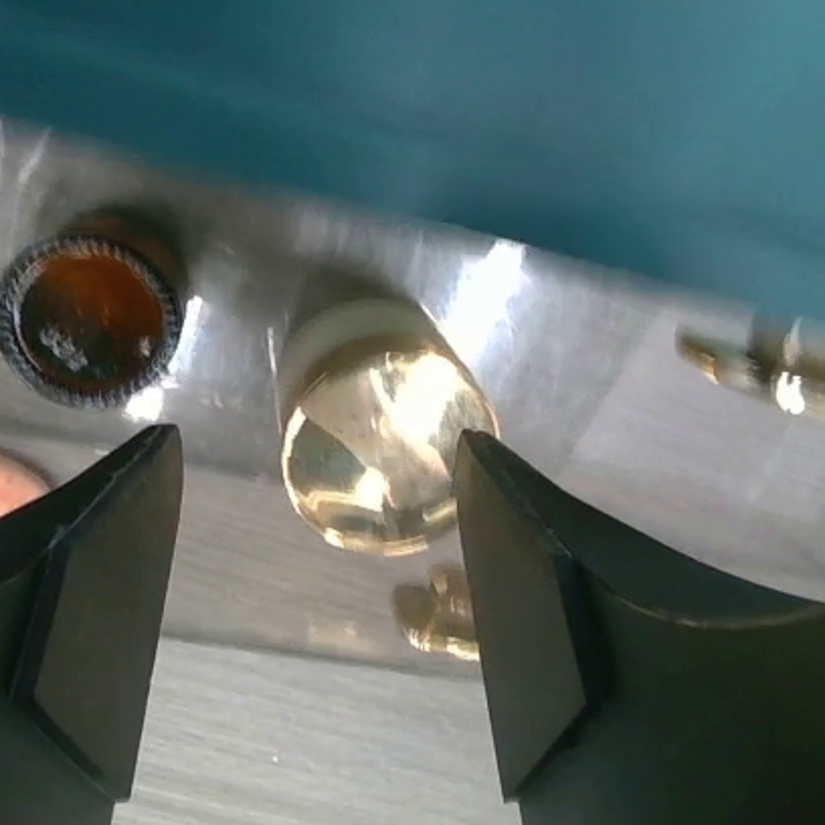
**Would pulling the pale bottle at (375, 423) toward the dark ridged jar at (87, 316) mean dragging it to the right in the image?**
No

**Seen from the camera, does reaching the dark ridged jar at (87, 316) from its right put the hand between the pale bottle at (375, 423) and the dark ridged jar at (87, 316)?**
Yes

